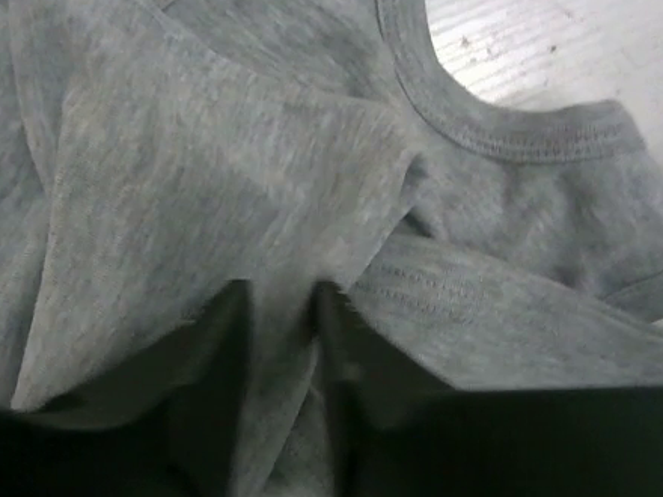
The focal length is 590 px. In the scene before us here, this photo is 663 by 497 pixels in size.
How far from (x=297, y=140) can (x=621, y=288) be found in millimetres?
98

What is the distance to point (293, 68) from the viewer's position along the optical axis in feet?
0.555

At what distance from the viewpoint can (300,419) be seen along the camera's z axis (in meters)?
0.156

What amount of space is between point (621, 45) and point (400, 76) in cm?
7.0

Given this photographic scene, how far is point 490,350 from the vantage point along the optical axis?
163mm

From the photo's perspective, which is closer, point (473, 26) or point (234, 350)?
point (234, 350)

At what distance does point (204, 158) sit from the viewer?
147mm

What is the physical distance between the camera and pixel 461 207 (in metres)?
0.169

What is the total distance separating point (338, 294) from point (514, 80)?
0.311ft

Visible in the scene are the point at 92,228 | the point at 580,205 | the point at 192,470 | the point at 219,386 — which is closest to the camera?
the point at 192,470

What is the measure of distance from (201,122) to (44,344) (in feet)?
0.219

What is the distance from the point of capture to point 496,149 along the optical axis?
175 mm

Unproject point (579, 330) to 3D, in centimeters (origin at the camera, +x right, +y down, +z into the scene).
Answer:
(6.8, 2.3, 16.6)

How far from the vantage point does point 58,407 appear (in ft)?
0.234

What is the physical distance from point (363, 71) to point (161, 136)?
0.203 feet

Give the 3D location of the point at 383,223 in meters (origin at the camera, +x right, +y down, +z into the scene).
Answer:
(0.013, -0.006, 0.153)

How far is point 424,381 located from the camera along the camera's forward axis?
8.5 centimetres

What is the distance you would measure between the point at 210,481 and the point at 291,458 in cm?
4.9

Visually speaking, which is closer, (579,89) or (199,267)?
(199,267)

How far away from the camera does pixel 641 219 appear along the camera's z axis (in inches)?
6.37

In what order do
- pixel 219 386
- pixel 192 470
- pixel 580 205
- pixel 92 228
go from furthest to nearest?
pixel 580 205 > pixel 92 228 > pixel 219 386 > pixel 192 470

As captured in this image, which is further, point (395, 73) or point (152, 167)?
point (395, 73)

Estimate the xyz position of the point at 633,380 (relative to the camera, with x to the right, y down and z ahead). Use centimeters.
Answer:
(8.4, 3.7, 16.9)
